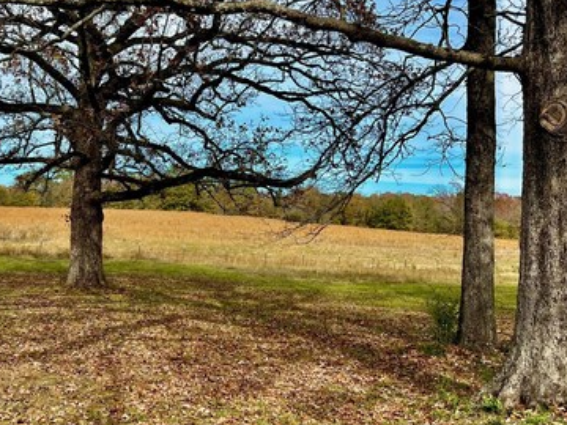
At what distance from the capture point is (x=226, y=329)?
11853 mm

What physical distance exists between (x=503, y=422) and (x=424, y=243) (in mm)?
49665

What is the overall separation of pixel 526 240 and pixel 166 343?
5.82 meters

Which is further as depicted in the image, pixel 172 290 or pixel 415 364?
pixel 172 290

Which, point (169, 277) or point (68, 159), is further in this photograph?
point (169, 277)

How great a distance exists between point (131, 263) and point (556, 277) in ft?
73.6

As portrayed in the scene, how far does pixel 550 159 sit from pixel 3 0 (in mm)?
5955

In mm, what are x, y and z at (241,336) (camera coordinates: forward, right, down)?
(11291, -762, 2175)

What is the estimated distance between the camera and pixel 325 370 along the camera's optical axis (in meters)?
8.90

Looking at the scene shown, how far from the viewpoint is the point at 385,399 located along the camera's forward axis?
7636mm

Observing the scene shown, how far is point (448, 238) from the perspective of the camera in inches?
2407

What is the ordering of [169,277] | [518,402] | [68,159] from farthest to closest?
[169,277]
[68,159]
[518,402]

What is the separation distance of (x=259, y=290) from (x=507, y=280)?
22149 millimetres

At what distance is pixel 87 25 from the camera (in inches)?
554

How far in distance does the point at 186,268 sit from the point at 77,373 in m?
18.8

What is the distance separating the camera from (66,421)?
21.0 ft

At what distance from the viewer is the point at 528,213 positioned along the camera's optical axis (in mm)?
6887

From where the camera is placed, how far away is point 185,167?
1642 cm

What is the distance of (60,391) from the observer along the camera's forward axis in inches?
289

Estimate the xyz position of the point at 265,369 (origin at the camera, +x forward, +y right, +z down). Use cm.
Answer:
(883, -27, 214)

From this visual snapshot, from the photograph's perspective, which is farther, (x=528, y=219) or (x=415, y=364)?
(x=415, y=364)

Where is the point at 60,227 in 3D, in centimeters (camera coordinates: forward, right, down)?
(4520, -1647, 111)

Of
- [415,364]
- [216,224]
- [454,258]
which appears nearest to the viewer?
[415,364]
